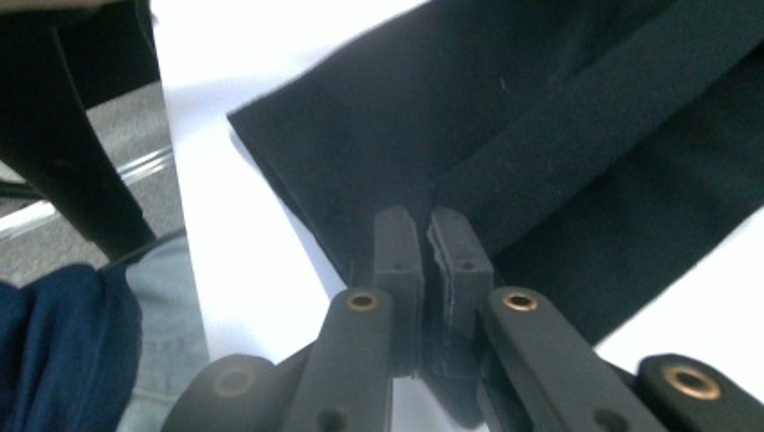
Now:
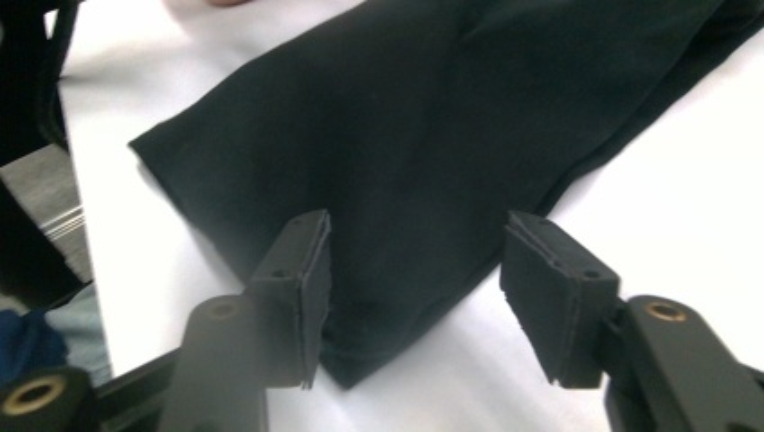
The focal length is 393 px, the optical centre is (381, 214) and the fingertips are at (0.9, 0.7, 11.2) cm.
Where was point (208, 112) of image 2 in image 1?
[310, 93]
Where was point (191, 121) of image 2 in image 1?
[294, 100]
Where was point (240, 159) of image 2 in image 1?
[342, 141]
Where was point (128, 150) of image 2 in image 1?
[228, 121]
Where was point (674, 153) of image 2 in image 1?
out of view
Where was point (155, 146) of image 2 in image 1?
[258, 122]
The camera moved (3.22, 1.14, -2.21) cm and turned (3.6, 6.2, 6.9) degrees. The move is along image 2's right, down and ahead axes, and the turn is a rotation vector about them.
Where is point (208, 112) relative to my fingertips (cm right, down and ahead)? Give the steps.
Same point in image 1: (310, 93)
Lens distortion: small
Corrected for the turn = (310, 93) rotated by (-3.6, -6.2, -6.9) degrees = (254, 129)
Shift in x = 254 - 208 = 46 px
Pixels from centre = 254 - 381 = -127 px
Depth = (focal length * move right - pixels from centre * move ahead) / shift = (393 * 3.22 - (-127) * (-2.21)) / 46 = (1265.46 - 280.67) / 46 = 984.79 / 46 = 21.4 cm
Right of the camera = (x - centre x) * depth / focal length = (208 - 381) * 21.4 / 393 = -9.4 cm
Down from the camera = (y - centre y) * depth / focal length = (112 - 214) * 21.4 / 393 = -5.6 cm
Offset = (right, down, depth) - fingertips = (-9.4, -5.6, 21.4) - (0.9, 0.7, 11.2) = (-10.3, -6.3, 10.2) cm
If I closed now, would that point be between the fingertips? no
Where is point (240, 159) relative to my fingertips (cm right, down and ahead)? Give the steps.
Same point in image 1: (342, 141)
Lens distortion: small
Corrected for the turn = (342, 141) rotated by (-3.6, -6.2, -6.9) degrees = (292, 173)
Shift in x = 292 - 240 = 52 px
Pixels from centre = 292 - 381 = -89 px
Depth = (focal length * move right - pixels from centre * move ahead) / shift = (393 * 3.22 - (-89) * (-2.21)) / 52 = (1265.46 - 196.69) / 52 = 1068.77 / 52 = 20.6 cm
Right of the camera = (x - centre x) * depth / focal length = (240 - 381) * 20.6 / 393 = -7.4 cm
Down from the camera = (y - centre y) * depth / focal length = (159 - 214) * 20.6 / 393 = -2.9 cm
Offset = (right, down, depth) - fingertips = (-7.4, -2.9, 20.6) - (0.9, 0.7, 11.2) = (-8.3, -3.6, 9.4) cm
If I closed now, would that point be between the fingertips? no
